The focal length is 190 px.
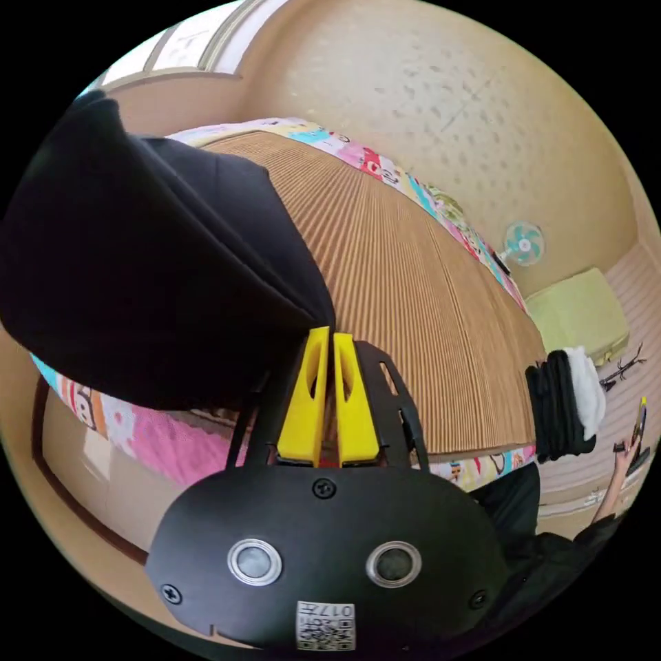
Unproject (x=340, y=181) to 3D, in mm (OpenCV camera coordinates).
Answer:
(15, -389, 391)

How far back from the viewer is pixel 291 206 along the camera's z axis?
257 mm

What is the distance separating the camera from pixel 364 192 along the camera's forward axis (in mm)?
416

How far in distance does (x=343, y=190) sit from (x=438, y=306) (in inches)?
12.90

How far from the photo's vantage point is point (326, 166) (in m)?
0.41

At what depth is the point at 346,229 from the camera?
28.5cm

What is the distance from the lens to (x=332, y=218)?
0.932 ft

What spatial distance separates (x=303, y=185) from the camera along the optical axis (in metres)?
0.31

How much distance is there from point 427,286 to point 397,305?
117mm

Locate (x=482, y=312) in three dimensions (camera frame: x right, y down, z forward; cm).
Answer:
(38.2, -6.5, 41.3)

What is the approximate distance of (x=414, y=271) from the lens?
1.048 feet

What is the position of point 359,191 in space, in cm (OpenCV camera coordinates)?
(6.4, -36.6, 40.3)

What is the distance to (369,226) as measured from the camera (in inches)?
12.80

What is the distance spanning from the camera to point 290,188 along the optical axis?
285 mm
